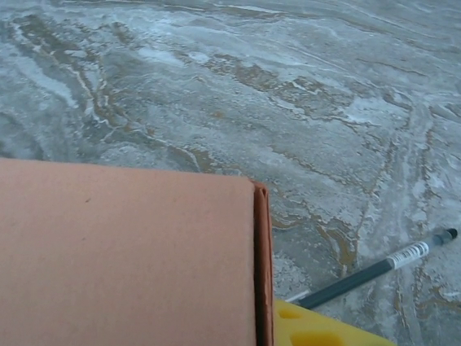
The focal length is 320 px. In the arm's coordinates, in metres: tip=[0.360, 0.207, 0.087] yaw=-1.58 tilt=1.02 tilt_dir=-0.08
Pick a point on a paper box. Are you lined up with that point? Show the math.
Paper box: at (124, 269)
Going straight down, the gripper lands at: (250, 316)
Gap right in the image ≈ -0.028 m
Gap up in the image ≈ 0.001 m
Image right, in the arm's axes = (cos(yaw), sin(yaw)) = (cos(-1.58), sin(-1.58)) = (-0.009, -1.000)
Image up, in the arm's axes = (-sin(yaw), cos(yaw)) = (1.000, -0.009)
Move = gap right * image right + gap up * image up = -0.028 * (-0.009, -1.000) + 0.001 * (1.000, -0.009) = (0.001, 0.028) m
Target = tip + move = (0.360, 0.207) + (0.001, 0.028) = (0.361, 0.235) m
Length of the move = sqrt(0.001^2 + 0.028^2) = 0.028 m
Lined up (within 0.02 m)? 0.028 >= 0.02, so no
